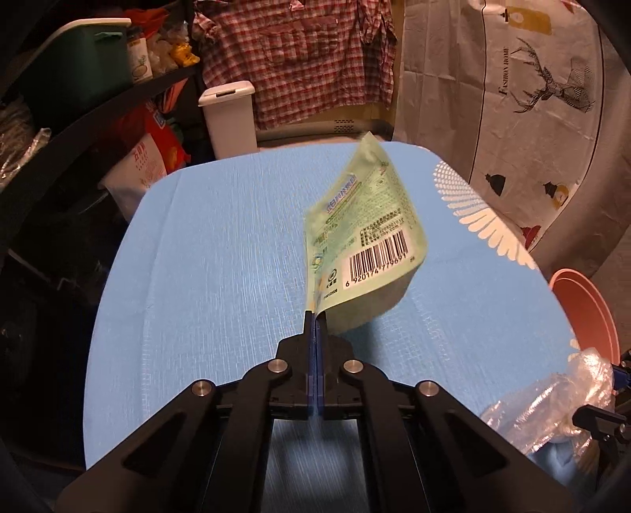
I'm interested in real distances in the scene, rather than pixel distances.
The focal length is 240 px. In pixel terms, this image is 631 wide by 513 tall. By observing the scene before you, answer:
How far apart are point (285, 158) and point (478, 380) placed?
1.097 ft

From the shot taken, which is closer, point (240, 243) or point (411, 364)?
point (411, 364)

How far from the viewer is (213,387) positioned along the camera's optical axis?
0.07 metres

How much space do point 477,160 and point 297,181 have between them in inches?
21.47

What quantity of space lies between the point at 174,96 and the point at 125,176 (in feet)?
1.31

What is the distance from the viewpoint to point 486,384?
12.7cm

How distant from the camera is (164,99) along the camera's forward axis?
0.47 m

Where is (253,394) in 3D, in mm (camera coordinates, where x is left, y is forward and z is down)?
(19, 65, 42)

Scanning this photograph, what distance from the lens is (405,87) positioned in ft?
2.48

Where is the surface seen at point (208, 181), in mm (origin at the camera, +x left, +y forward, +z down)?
(141, 287, -100)

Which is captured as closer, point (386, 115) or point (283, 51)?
point (283, 51)

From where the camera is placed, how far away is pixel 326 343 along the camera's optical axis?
0.10m

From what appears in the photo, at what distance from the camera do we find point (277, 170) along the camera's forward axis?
0.972 feet

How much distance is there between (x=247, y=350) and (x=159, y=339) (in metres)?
0.07

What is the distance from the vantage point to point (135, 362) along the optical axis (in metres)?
0.14

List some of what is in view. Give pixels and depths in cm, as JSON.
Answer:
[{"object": "table", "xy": [204, 277], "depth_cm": 19.2}]

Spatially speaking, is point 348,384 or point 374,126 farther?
point 374,126

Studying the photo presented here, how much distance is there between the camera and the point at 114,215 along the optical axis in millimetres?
323
